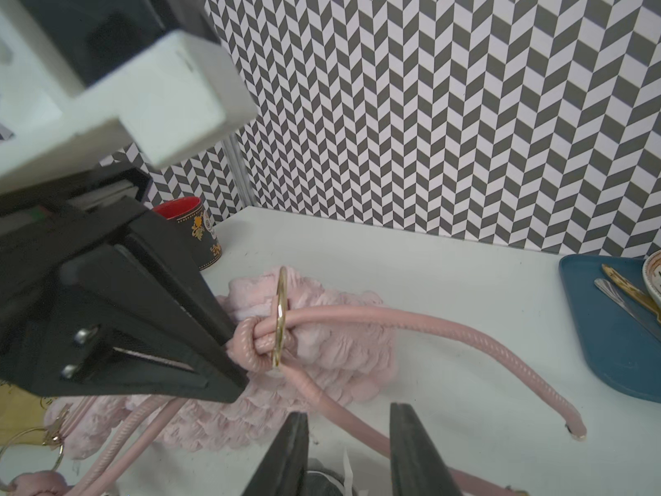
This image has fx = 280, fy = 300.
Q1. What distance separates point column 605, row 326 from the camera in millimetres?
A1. roughly 324 mm

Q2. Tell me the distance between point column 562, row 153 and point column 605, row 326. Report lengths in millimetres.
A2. roughly 213 mm

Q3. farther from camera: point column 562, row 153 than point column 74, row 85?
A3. yes

